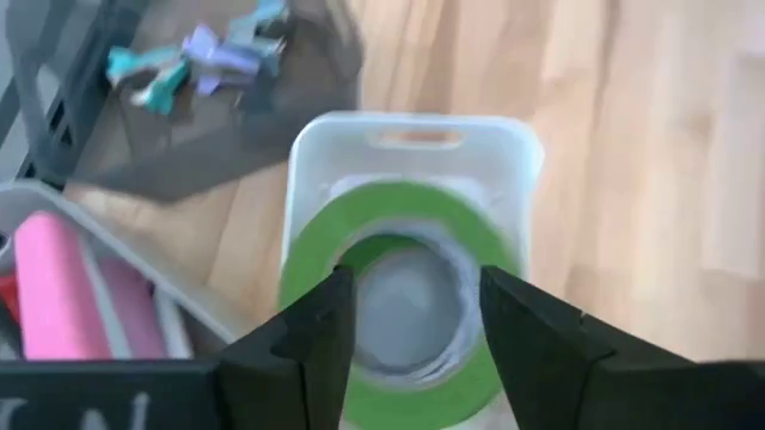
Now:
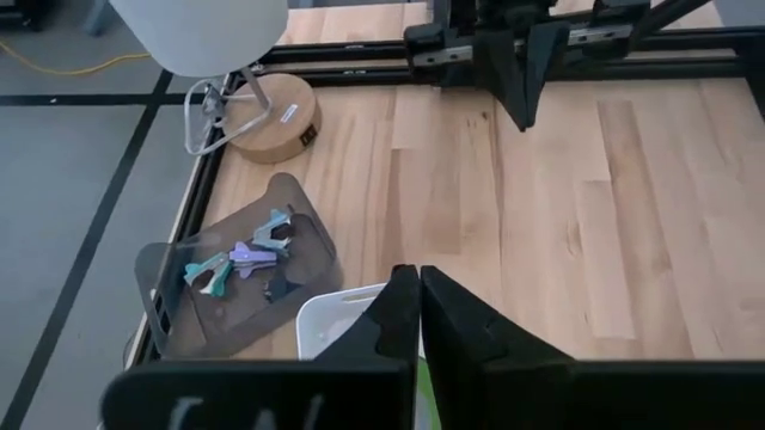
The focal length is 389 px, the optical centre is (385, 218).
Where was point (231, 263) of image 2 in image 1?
[187, 64]
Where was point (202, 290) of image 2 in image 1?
[135, 99]
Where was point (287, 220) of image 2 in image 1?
[284, 14]
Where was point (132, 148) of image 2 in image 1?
out of view
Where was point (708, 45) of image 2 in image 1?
out of view
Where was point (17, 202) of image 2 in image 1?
out of view
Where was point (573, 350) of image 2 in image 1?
[669, 280]
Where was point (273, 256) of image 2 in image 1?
[253, 63]
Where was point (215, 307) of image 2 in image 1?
[156, 128]
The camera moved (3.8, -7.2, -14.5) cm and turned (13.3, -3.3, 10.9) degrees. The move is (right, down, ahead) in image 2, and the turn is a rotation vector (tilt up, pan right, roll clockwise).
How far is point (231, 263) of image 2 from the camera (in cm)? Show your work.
Match in image 1: (187, 64)
Lens distortion: small
Corrected for the turn = (187, 64) rotated by (-13.3, 3.3, -10.9) degrees = (208, 198)
Shift in y = 198 - 263 = -65 px
Pixels from centre = 198 - 218 = -20 px
Depth = (focal length * move down - pixels from centre * move ahead) / shift = (389 * (-7.2) - (-20) * (-14.5)) / (-65) = (-2800.8 - 290) / (-65) = -3090.8 / (-65) = 47.6 cm
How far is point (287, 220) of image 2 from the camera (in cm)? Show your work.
Match in image 1: (284, 14)
Lens distortion: small
Corrected for the turn = (284, 14) rotated by (-13.3, 3.3, -10.9) degrees = (290, 138)
Shift in y = 138 - 220 = -82 px
Pixels from centre = 138 - 218 = -80 px
Depth = (focal length * move down - pixels from centre * move ahead) / shift = (389 * (-7.2) - (-80) * (-14.5)) / (-82) = (-2800.8 - 1160) / (-82) = -3960.8 / (-82) = 48.3 cm
